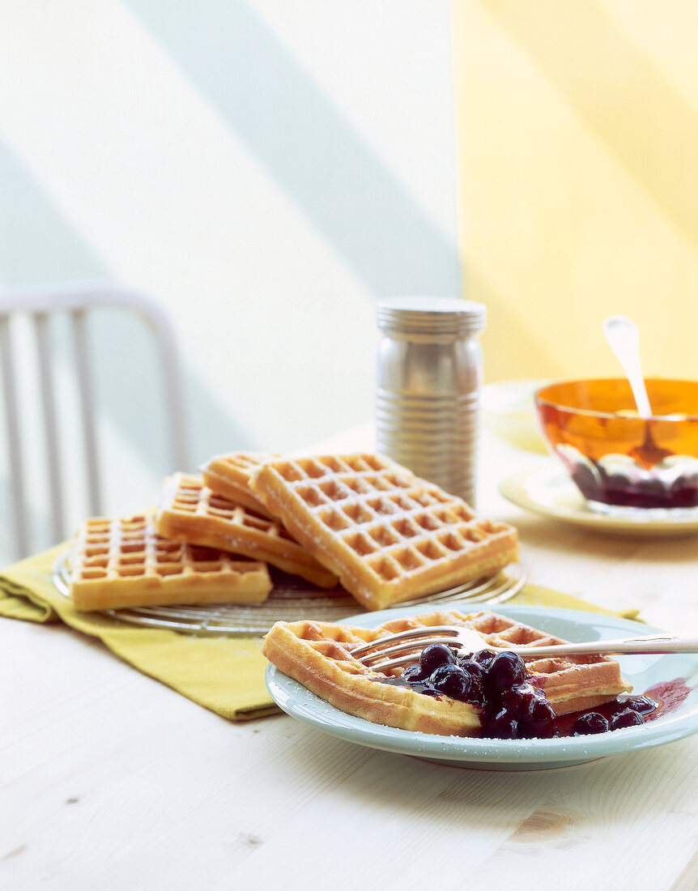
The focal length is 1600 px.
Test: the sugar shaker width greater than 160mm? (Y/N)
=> N
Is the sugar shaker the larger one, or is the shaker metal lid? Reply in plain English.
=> Of the sugar shaker and the shaker metal lid, the one you would call bigger is the sugar shaker.
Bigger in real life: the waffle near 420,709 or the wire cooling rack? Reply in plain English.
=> Judging true size, the larger of the waffle near 420,709 and the wire cooling rack is the wire cooling rack.
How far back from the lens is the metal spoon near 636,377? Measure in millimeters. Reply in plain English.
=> The camera sees the metal spoon near 636,377 at a depth of 1021mm.
